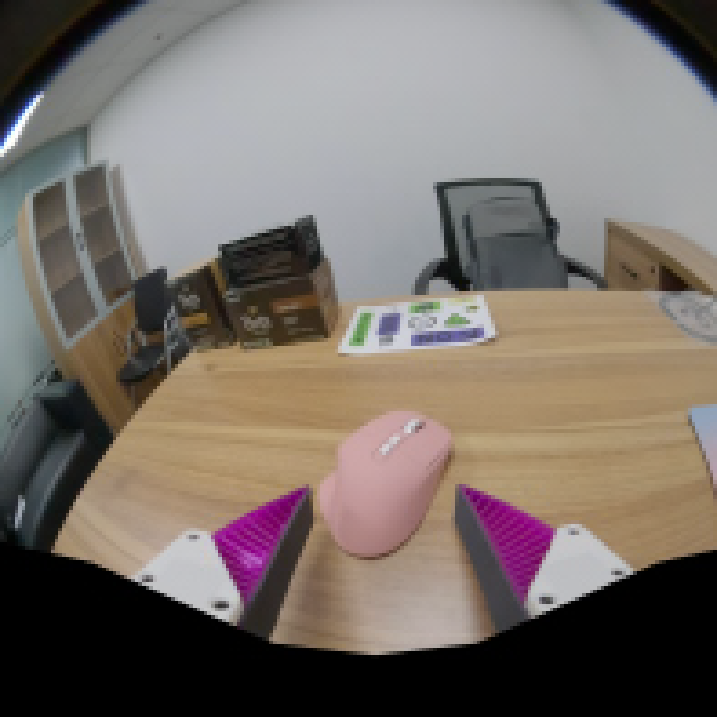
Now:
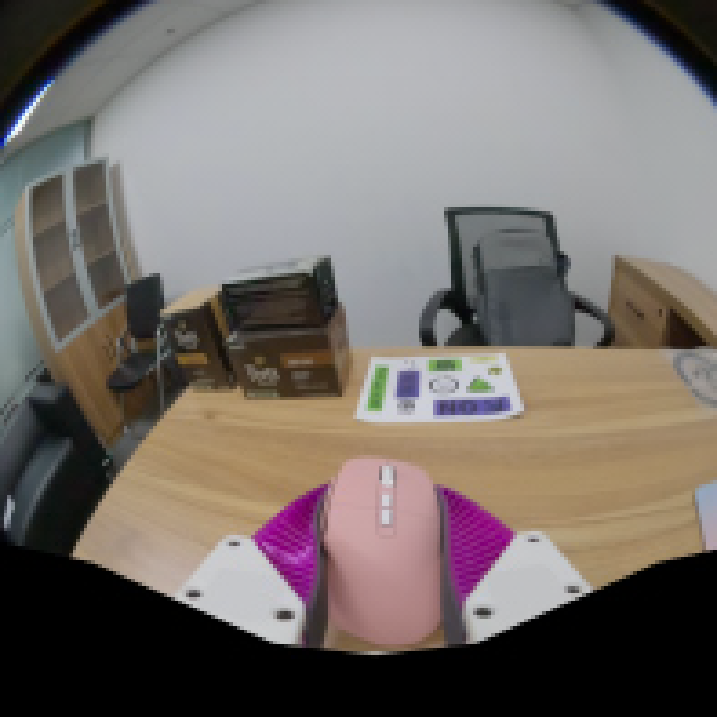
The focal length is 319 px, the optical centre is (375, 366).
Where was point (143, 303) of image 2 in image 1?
[150, 297]
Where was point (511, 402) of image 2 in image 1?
[485, 330]
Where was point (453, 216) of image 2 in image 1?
[442, 190]
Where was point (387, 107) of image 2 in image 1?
[374, 99]
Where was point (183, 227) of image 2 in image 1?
[186, 222]
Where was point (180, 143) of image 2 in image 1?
[178, 144]
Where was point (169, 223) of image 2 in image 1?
[171, 220]
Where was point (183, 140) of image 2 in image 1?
[181, 140]
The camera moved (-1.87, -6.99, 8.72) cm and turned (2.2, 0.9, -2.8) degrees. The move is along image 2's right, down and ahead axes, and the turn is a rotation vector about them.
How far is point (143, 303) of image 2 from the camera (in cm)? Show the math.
In image 1: (150, 297)
Lens distortion: too large to triangulate
Estimated depth ≈ 170.7 cm
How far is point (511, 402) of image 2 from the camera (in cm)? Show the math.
In image 1: (485, 330)
Lens distortion: too large to triangulate
Estimated depth ≈ 36.4 cm
